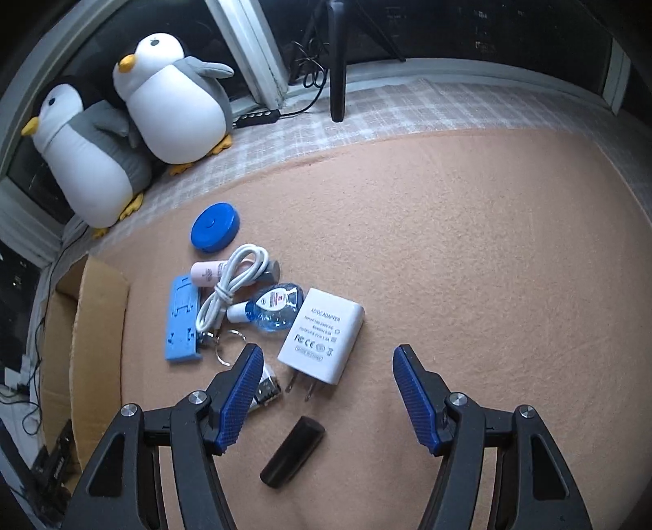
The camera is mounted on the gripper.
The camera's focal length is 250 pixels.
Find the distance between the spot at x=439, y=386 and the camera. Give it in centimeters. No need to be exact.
approximately 8 centimeters

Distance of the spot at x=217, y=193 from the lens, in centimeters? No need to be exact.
approximately 24 centimeters

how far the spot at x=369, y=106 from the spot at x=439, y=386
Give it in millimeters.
approximately 311 millimeters

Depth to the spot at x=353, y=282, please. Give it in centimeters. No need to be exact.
approximately 17 centimeters

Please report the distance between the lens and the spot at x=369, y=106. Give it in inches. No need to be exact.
approximately 10 inches

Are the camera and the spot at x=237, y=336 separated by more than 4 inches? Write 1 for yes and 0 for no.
1

